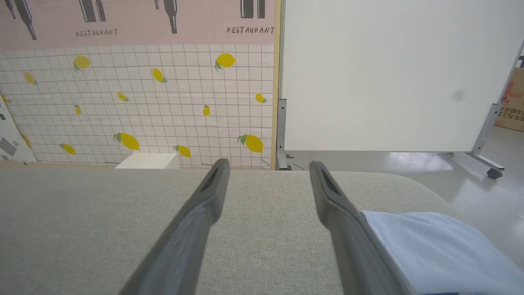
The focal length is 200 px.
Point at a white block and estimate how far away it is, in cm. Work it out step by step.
Position in the image: (141, 160)
Opposite edges: (123, 160), (178, 161)
Apparent size = √((178 - 123)² + (161 - 160)²) = 55 px
Physical size ≈ 24.4 cm
Distance = focal length · physical size / apparent size = 200 · 24.4 / 55 = 88.7 cm
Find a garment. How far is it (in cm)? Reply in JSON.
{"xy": [450, 261], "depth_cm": 18.9}
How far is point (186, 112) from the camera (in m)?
0.89
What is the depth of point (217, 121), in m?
0.90
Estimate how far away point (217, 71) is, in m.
0.81
